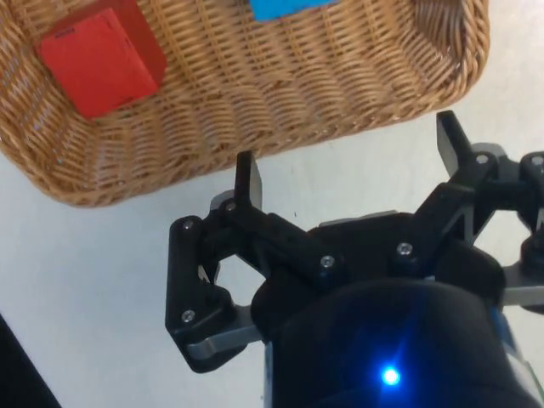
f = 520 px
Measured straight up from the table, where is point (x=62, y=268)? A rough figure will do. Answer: It's 0 millimeters up.
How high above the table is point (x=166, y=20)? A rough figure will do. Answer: Its height is 16 millimeters.
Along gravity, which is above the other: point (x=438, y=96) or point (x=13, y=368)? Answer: Point (x=438, y=96) is higher.
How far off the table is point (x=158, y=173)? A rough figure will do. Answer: Its height is 56 millimeters.
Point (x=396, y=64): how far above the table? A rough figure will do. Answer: It's 29 millimeters up.
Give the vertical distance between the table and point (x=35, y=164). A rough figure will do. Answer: Its height is 62 millimeters.
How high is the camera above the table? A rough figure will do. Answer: It's 353 millimeters up.
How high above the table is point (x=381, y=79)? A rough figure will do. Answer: Its height is 34 millimeters.
